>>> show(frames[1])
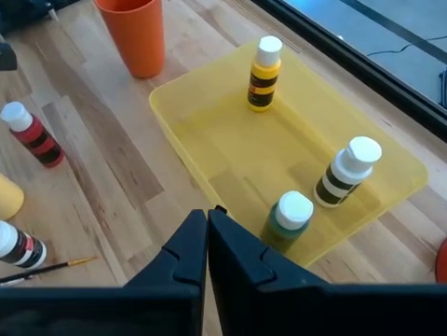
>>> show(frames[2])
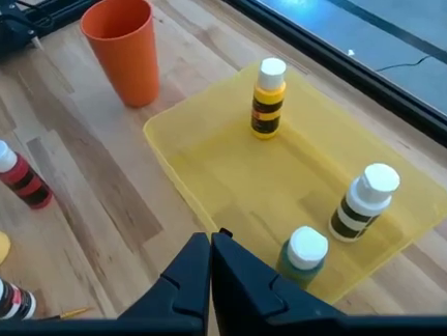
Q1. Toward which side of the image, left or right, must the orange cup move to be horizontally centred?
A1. right

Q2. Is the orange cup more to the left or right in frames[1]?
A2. left

